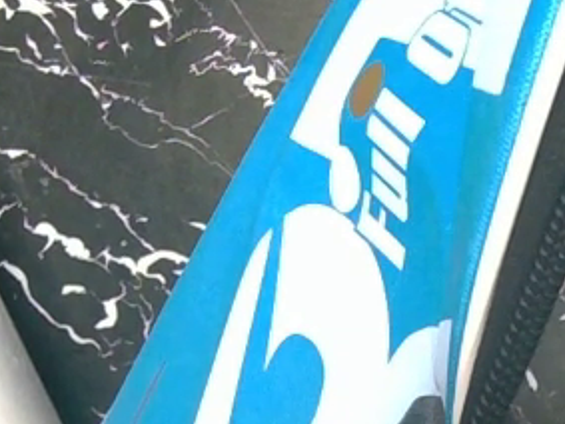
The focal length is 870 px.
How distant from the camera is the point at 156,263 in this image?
0.431 meters

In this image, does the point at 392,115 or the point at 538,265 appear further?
the point at 392,115

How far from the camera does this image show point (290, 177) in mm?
161

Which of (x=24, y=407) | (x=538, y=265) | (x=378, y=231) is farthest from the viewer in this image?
(x=24, y=407)

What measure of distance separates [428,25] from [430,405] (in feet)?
0.191

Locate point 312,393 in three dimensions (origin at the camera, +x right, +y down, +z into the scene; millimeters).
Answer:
(5, 29, 140)

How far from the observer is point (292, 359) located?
0.481 feet

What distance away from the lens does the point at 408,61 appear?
0.455 ft

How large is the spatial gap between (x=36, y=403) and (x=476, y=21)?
13.21 inches

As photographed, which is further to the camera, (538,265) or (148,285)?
(148,285)

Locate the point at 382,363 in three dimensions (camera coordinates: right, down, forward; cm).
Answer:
(1.5, 2.3, 13.0)

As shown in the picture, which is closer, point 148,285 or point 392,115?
point 392,115

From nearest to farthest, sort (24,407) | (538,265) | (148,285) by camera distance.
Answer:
(538,265)
(24,407)
(148,285)

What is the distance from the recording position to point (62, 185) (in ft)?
1.448

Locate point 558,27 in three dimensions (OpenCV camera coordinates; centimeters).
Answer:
(3.3, -2.2, 10.1)

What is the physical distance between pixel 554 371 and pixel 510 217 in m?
0.307

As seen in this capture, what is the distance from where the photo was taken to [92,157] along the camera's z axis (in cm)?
43.8

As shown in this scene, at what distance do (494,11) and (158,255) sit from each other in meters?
0.327

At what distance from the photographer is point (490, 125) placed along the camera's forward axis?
4.43 inches

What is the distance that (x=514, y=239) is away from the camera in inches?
4.08

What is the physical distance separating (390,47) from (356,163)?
0.019 meters

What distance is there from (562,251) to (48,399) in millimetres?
380

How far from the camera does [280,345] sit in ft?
0.492
